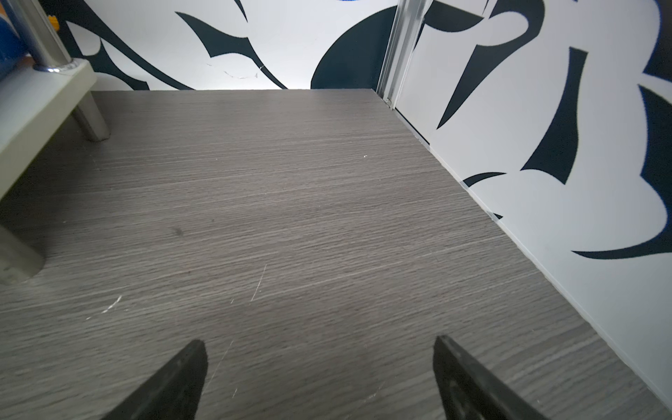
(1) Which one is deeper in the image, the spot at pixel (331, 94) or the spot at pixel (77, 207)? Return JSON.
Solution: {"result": "spot at pixel (331, 94)"}
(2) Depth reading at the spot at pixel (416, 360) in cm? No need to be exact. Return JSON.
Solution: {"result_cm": 15}
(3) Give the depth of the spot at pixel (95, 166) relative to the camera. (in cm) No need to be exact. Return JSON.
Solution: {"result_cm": 23}
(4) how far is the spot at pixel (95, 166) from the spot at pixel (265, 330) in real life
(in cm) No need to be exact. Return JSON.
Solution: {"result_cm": 23}
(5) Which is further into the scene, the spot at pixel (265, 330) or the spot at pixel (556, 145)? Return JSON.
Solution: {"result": "spot at pixel (556, 145)"}
